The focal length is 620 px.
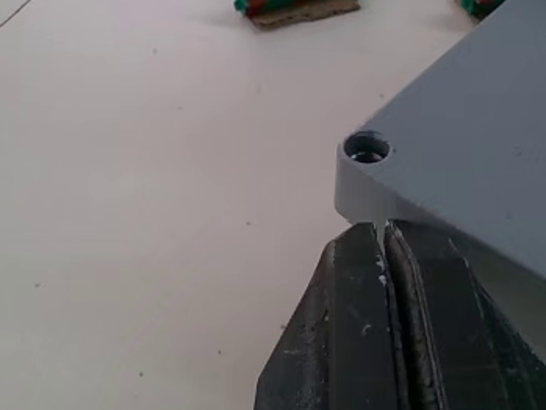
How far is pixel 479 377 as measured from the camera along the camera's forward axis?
0.203ft

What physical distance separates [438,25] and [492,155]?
136 millimetres

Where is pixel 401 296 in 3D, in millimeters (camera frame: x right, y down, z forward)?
(17, 12, 81)

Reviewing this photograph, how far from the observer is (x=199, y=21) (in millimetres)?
237

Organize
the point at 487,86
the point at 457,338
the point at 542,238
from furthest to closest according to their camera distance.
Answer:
1. the point at 487,86
2. the point at 542,238
3. the point at 457,338

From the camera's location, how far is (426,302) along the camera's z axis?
2.88 inches

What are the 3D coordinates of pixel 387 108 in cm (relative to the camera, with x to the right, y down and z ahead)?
(2.0, -1.7, 10.8)

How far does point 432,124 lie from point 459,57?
20mm

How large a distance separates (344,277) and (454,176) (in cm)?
3.0

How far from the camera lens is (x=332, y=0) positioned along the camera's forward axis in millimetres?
232

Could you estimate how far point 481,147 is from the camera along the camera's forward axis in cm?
10.3

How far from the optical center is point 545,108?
0.108 meters

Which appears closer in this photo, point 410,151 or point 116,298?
point 410,151

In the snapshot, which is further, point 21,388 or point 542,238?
point 21,388

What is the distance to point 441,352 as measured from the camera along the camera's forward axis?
64 millimetres

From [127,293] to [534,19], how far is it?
0.117 meters

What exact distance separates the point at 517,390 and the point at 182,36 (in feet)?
0.646

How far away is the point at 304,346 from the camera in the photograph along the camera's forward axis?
0.234ft

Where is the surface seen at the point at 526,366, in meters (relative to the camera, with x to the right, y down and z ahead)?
(0.028, 0.018, 0.067)

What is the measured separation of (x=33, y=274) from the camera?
0.169m

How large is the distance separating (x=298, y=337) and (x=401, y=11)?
0.609 feet

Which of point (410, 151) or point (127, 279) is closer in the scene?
point (410, 151)

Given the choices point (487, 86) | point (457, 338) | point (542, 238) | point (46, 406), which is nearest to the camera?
point (457, 338)
